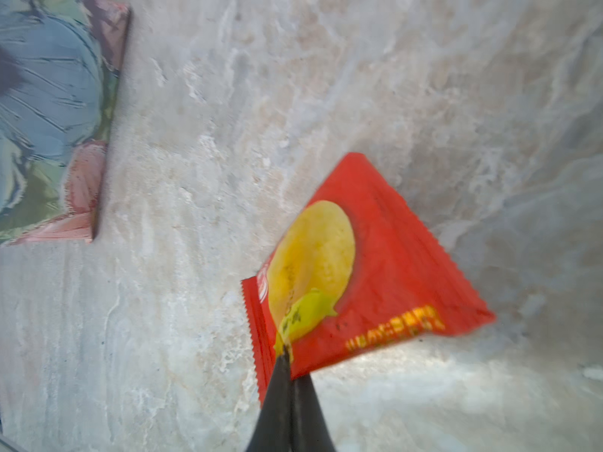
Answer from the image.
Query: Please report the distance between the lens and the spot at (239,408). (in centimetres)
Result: Estimated at 18.0 cm.
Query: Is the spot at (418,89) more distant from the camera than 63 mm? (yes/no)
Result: yes
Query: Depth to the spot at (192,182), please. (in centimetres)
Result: 18.5 cm from the camera.
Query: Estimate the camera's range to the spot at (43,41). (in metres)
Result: 0.153 m, roughly.
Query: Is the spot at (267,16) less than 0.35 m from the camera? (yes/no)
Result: yes
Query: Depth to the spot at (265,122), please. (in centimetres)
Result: Depth: 15.5 cm.
